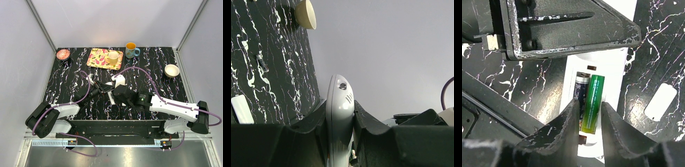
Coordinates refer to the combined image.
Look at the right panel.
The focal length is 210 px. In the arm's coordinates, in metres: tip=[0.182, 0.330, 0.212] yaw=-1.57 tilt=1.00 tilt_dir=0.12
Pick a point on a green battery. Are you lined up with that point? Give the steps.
Green battery: at (593, 101)
Spot straight below the gripper: (589, 108)
Error right in the picture ~ 0.004 m
Error up in the picture ~ 0.006 m
Picture right, in the arm's axes = (cos(yaw), sin(yaw)) = (cos(-1.57), sin(-1.57)) = (0.001, -1.000)
Picture up, in the arm's axes = (-sin(yaw), cos(yaw)) = (1.000, 0.001)
Move = error right * picture right + error up * picture up = 0.004 * (0.001, -1.000) + 0.006 * (1.000, 0.001) = (0.006, -0.004) m
New position = tip + move = (0.182, 0.330) + (0.006, -0.004) = (0.188, 0.326) m
Distance to move = sqrt(0.006**2 + (-0.004)**2) = 0.007 m
Lined up (within 0.02 m)? 0.007 < 0.02, so yes
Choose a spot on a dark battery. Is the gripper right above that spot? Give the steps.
Dark battery: at (581, 87)
Spot straight below the gripper: (589, 108)
Error right in the picture ~ -0.005 m
Error up in the picture ~ 0.016 m
Picture right, in the arm's axes = (cos(yaw), sin(yaw)) = (cos(-1.57), sin(-1.57)) = (0.001, -1.000)
Picture up, in the arm's axes = (-sin(yaw), cos(yaw)) = (1.000, 0.001)
Move = error right * picture right + error up * picture up = -0.005 * (0.001, -1.000) + 0.016 * (1.000, 0.001) = (0.016, 0.005) m
New position = tip + move = (0.182, 0.330) + (0.016, 0.005) = (0.198, 0.335) m
Distance to move = sqrt(0.016**2 + 0.005**2) = 0.017 m
Lined up (within 0.02 m)? 0.017 < 0.02, so yes
